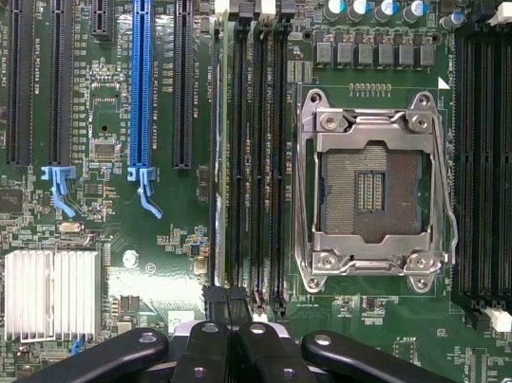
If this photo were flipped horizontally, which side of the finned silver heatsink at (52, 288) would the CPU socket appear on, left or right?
left
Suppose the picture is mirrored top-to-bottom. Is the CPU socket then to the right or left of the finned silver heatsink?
right
